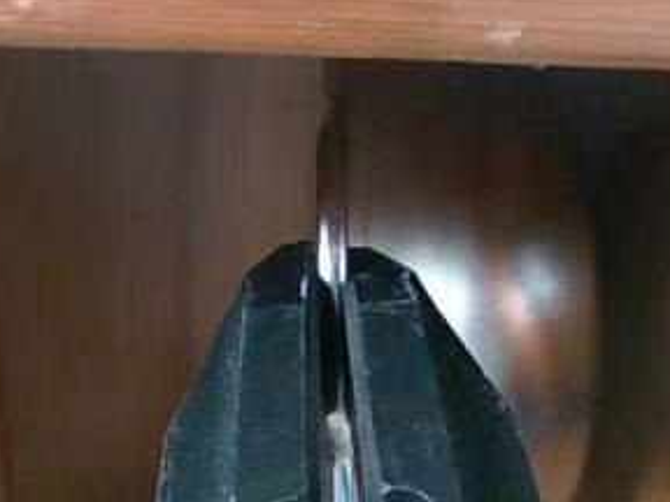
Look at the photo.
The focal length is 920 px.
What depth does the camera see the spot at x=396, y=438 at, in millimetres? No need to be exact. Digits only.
79
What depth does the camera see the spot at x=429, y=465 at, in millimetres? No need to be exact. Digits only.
76
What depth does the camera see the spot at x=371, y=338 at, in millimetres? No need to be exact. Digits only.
90
